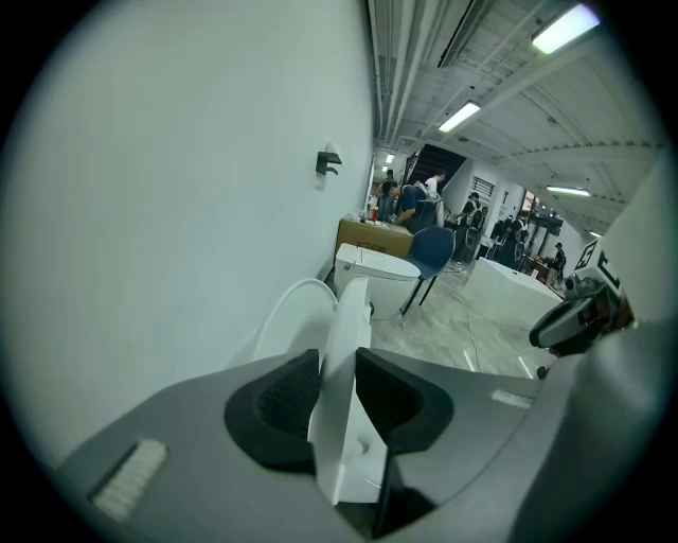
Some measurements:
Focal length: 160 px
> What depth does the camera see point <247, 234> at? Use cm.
39.2 cm
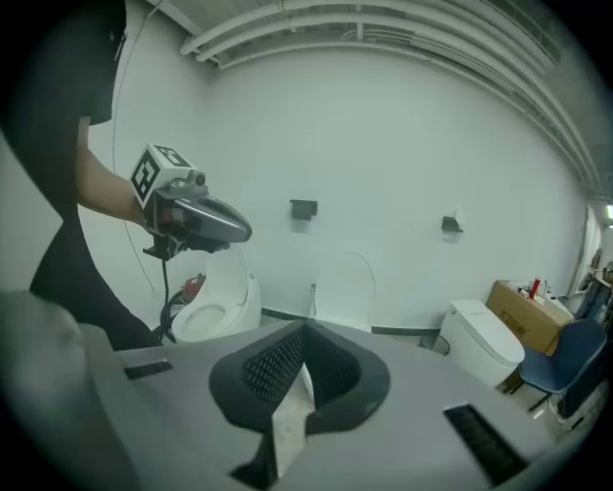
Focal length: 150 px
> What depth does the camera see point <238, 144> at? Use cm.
103.6 cm
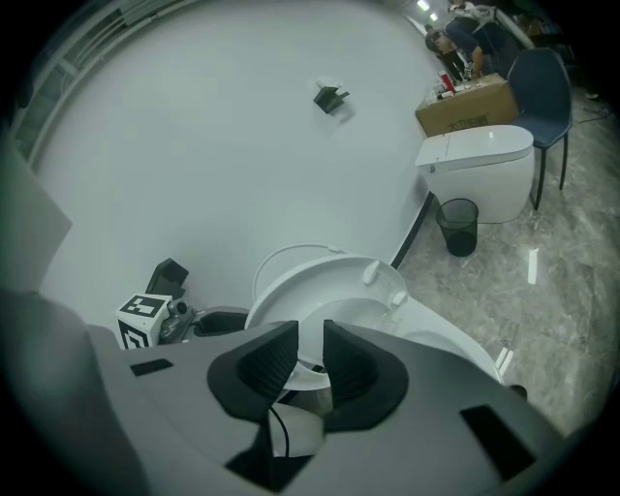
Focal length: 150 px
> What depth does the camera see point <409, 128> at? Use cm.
78.4 cm
